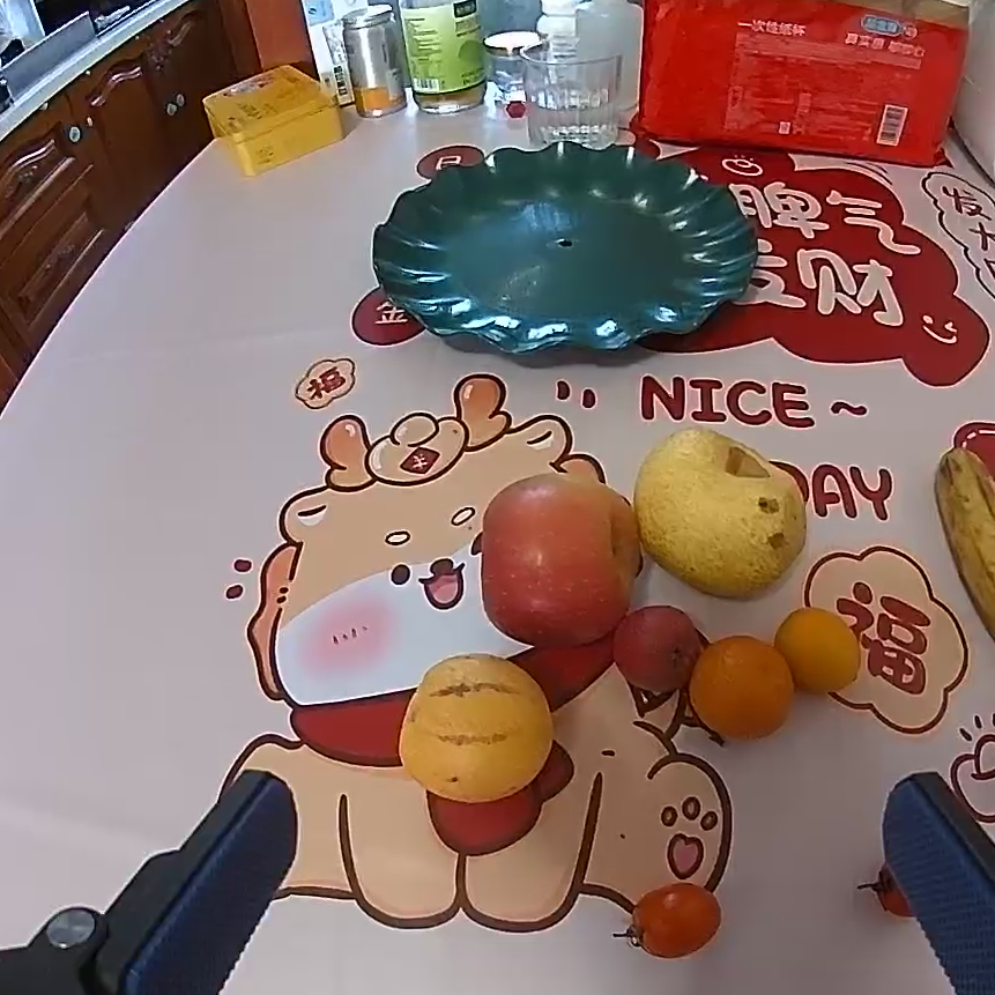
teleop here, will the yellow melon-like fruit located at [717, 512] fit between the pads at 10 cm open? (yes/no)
yes
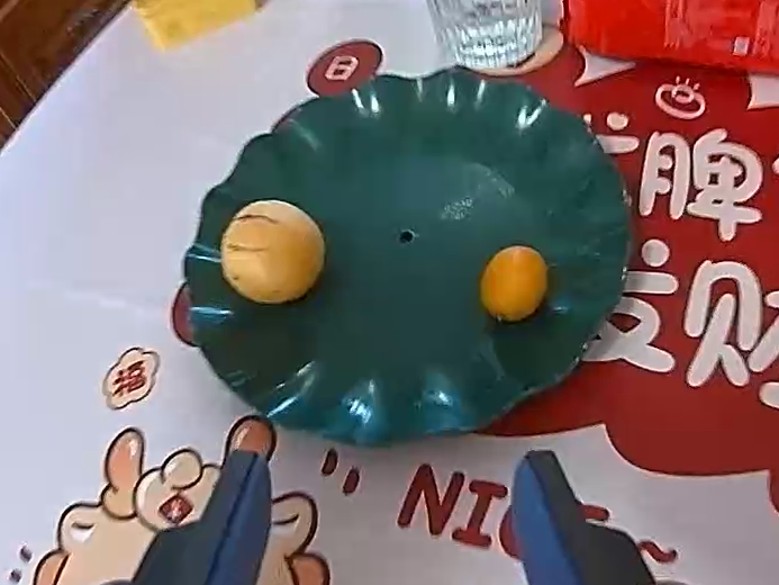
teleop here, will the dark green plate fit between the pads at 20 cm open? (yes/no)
no
